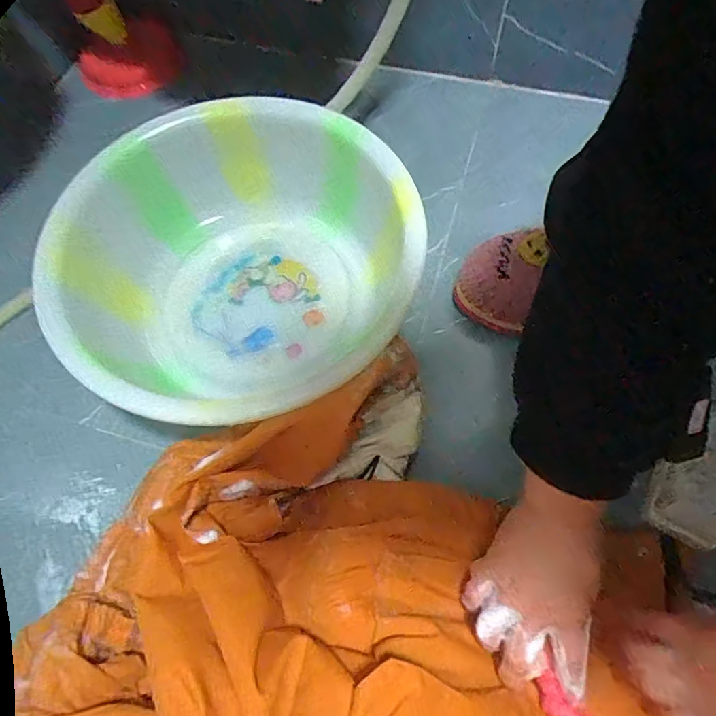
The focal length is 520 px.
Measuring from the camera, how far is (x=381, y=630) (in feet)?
1.27

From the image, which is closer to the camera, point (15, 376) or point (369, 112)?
point (15, 376)

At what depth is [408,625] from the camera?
0.39m

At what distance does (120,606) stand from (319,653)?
193mm

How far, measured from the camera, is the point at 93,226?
533 mm

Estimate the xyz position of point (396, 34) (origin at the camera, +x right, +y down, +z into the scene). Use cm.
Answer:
(4.1, -34.7, 55.7)

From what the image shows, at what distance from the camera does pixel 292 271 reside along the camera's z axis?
1.922ft

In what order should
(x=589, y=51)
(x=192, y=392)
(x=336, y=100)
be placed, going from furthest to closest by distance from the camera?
(x=589, y=51)
(x=336, y=100)
(x=192, y=392)

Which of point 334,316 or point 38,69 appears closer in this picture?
point 334,316

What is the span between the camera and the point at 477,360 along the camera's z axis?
55.8 cm

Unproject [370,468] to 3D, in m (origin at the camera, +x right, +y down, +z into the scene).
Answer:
(0.011, 0.096, 0.450)

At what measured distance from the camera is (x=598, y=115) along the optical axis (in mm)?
697

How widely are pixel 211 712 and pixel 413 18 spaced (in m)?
0.64

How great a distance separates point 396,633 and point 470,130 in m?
0.59

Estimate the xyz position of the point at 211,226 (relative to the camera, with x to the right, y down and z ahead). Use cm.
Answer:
(-17.0, -15.3, 60.4)

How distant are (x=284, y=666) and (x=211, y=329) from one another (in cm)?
34.3

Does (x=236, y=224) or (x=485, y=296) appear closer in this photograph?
(x=485, y=296)

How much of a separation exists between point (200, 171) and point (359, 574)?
45.2 centimetres

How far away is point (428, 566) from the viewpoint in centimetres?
42.4

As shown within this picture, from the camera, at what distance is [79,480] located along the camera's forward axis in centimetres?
55.0

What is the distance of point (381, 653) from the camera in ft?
1.17

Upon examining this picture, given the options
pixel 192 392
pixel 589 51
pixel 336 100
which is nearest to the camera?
pixel 192 392

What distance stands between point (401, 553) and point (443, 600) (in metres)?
0.06
